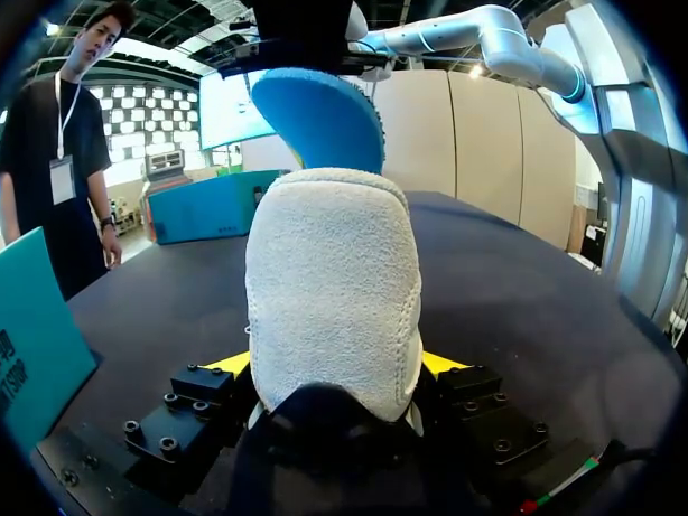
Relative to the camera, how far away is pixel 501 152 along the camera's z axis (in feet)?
5.964

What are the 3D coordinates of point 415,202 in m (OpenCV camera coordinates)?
(0.241, -0.189, 0.762)

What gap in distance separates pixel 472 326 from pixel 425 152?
2231mm

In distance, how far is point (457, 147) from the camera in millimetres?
1914

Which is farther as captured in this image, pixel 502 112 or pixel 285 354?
pixel 502 112

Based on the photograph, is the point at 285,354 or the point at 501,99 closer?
the point at 285,354

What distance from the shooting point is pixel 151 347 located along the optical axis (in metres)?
0.155

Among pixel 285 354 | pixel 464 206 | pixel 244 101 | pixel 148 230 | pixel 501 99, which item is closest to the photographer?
pixel 285 354

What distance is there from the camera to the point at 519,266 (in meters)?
0.267

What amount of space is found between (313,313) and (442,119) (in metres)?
2.412

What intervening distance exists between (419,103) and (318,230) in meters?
2.396

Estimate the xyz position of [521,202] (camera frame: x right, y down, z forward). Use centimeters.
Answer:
(190.3, -60.8, 196.4)

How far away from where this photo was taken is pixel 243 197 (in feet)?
1.590

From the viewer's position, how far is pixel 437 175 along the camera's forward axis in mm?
2079

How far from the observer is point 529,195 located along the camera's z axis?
1.907 metres

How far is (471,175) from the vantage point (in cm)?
199.6

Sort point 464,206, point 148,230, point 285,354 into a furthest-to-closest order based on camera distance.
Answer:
1. point 148,230
2. point 464,206
3. point 285,354

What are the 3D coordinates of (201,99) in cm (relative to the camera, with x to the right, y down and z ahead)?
(-107.4, -122.5, 125.5)

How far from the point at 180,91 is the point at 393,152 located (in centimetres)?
694.1

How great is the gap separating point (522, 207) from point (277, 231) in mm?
2785

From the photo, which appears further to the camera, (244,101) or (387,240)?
(244,101)

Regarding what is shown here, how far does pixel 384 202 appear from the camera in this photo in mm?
72

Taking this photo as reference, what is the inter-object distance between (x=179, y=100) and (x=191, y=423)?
7.972m
